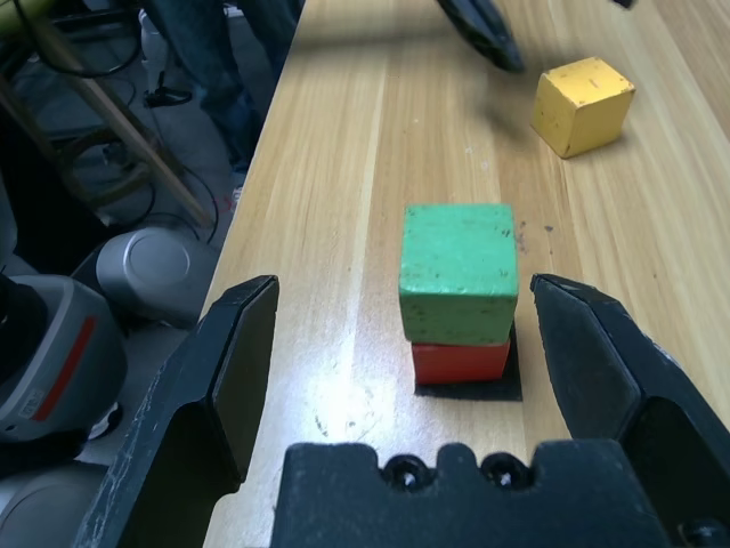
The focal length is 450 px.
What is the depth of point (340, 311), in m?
0.236
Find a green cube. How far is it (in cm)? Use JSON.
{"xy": [460, 284], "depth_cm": 14.6}
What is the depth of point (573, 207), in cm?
25.3
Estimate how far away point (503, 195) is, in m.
0.266
